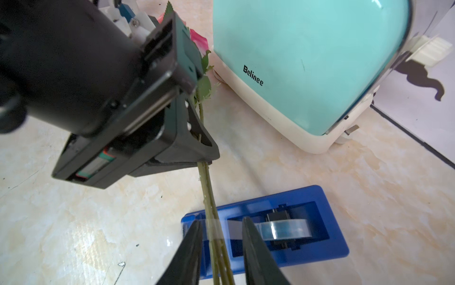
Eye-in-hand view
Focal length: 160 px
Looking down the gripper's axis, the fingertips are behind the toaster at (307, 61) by 13 cm.
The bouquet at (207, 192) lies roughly 3 cm from the fingertips.
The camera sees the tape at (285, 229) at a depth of 13 cm.
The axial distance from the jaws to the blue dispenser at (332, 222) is 4 cm.
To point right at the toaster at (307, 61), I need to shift 9 cm right and 8 cm up.
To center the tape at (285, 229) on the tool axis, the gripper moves 5 cm right and 3 cm down.
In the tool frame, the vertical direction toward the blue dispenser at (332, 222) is down.
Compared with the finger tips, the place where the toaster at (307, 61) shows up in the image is higher.
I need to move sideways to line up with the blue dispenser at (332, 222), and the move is 10 cm right.
